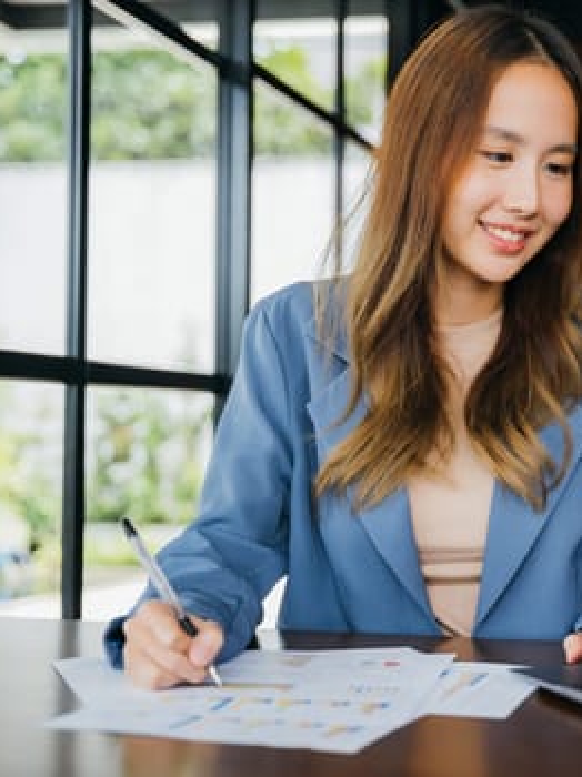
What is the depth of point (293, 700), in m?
1.064
